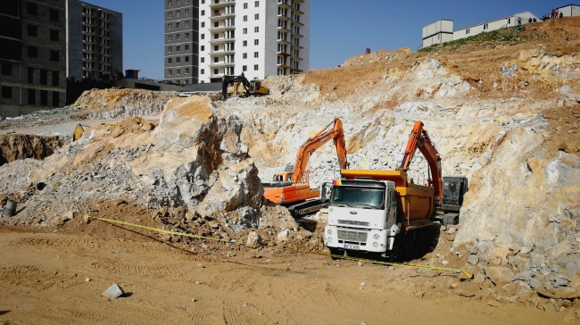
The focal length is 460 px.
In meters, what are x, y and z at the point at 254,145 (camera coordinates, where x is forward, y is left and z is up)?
(32.75, 2.51, 1.17)

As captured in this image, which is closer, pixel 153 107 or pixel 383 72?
pixel 383 72

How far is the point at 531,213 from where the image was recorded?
1070 centimetres

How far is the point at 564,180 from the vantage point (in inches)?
420

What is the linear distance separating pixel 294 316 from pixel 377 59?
42160mm

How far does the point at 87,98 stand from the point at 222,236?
36094 mm

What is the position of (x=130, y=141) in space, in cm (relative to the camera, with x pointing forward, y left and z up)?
(1593, 551, 73)

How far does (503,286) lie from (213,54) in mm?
63527

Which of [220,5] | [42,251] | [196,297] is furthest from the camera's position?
[220,5]

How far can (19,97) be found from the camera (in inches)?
1741

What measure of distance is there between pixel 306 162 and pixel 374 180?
6.24 meters

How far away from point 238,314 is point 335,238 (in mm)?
5777

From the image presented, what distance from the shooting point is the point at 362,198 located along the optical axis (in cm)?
1328

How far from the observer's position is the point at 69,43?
78.8m

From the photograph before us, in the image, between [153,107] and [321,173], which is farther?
[153,107]

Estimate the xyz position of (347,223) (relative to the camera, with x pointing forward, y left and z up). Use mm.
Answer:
(13180, -1648, -1751)

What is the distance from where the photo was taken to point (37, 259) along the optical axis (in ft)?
33.0

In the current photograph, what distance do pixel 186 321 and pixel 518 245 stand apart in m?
7.38

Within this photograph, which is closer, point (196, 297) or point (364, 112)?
point (196, 297)

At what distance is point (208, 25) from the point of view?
224 feet

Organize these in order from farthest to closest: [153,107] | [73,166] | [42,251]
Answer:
[153,107]
[73,166]
[42,251]

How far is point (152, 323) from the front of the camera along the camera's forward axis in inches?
292

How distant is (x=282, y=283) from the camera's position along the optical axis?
402 inches
